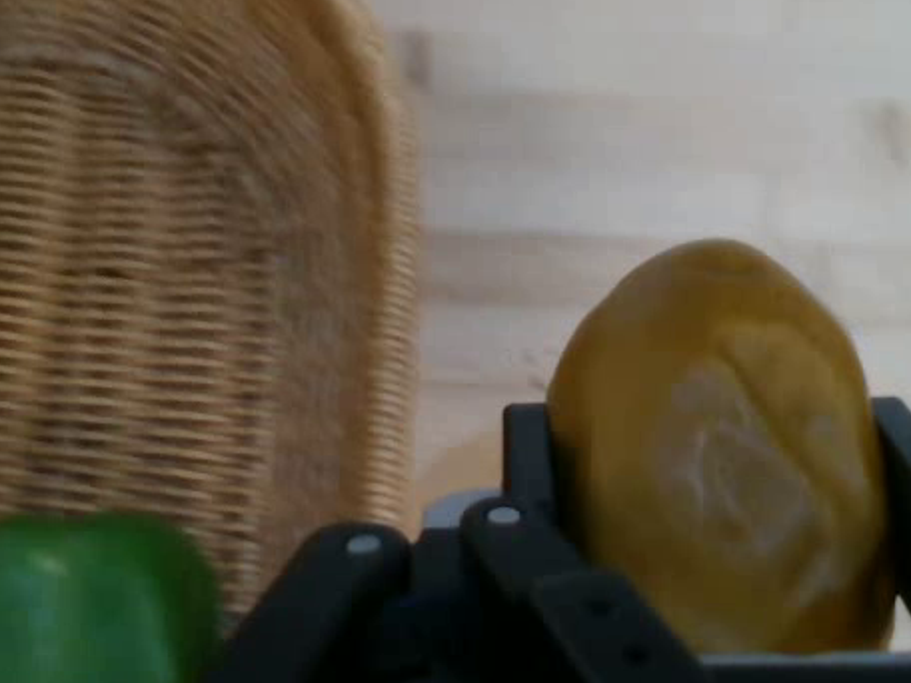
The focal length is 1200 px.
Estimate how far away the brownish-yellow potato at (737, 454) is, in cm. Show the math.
Real size ≈ 4.2 cm
Edges: (569, 488), (872, 427)
Size in pixels = √((872 - 569)² + (488 - 427)²) = 309 px
Depth = focal length · real size / size in pixels = 1200 · 4.2 / 309 = 16.3 cm
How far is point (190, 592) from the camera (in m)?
0.301
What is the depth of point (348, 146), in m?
0.345
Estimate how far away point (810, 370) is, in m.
0.163
